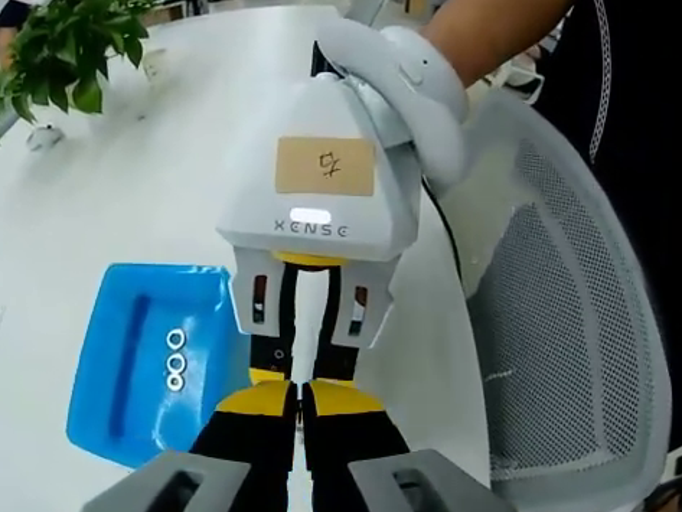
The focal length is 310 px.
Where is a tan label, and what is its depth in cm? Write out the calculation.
Location: (312, 166)
Opposite edges: (277, 164), (374, 167)
Apparent size = √((374 − 277)² + (167 − 164)²) = 97 px
True size ≈ 2.6 cm
Depth = focal length × true size ÷ apparent size = 310 × 2.6 ÷ 97 = 8.3 cm
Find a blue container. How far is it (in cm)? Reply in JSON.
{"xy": [142, 400], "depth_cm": 21.6}
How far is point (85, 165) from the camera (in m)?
0.430
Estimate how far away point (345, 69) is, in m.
0.083
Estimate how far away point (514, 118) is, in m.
0.261
